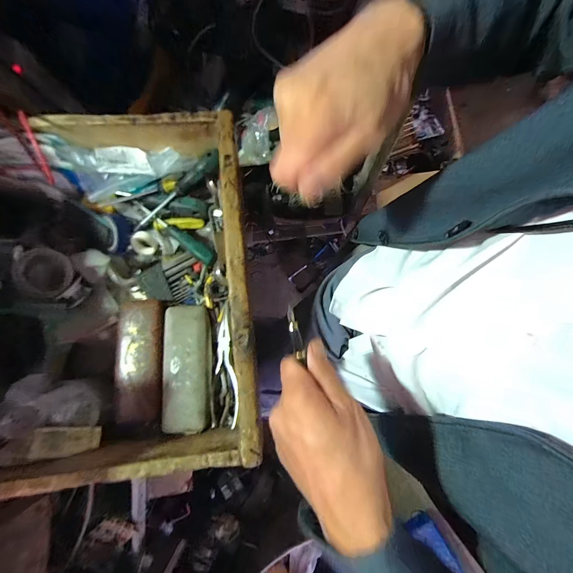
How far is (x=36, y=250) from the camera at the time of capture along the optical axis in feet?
1.15

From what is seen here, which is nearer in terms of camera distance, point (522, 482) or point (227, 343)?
point (522, 482)

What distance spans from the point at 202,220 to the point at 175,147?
0.322 feet

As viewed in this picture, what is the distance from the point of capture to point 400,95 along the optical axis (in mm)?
189

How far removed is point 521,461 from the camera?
190mm

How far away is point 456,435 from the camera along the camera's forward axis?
0.25 m

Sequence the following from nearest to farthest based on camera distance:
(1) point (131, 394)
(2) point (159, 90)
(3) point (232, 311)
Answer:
(3) point (232, 311)
(1) point (131, 394)
(2) point (159, 90)

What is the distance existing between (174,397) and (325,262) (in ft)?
2.58

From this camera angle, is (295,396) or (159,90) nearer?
(295,396)

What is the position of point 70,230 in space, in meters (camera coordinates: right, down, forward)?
(-0.293, -0.075, 0.380)

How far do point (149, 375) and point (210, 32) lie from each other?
658 millimetres

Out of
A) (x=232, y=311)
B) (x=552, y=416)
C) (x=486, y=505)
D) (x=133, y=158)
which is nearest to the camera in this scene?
(x=552, y=416)

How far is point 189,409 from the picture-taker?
330mm

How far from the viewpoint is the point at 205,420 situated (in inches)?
13.25

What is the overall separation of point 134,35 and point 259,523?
1.25 meters

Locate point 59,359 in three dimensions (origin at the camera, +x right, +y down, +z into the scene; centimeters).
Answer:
(-27.8, 9.0, 34.4)

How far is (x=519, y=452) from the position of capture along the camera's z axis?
0.19m

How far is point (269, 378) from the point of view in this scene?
0.45 meters

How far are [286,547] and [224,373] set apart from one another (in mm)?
776

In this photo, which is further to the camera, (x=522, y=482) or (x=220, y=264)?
(x=220, y=264)

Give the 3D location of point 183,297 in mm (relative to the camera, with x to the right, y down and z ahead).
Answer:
(-146, 16, 399)

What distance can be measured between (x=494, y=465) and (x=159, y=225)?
17.23 inches

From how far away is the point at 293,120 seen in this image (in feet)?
0.62
